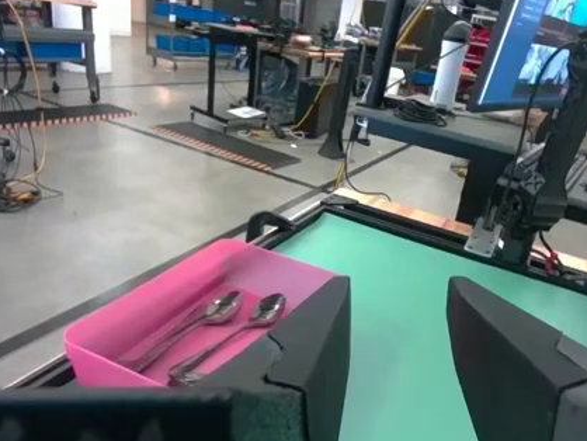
[request] Give the along-axis distance from the fingertip plane to the pink tray near <110, 337>. [metres] A rough figure will do. Tell me briefly.
[reply] Around 0.29 m to go.
[request] gripper has to go left to reach the pink tray near <110, 337>?
[reply] Yes
[request] Vertically, in the tool's frame, how far is it from the tool tip's line to the pink tray near <110, 337>, in metres? A rough figure will do. Answer in a sentence.
[reply] Go 0.21 m down.
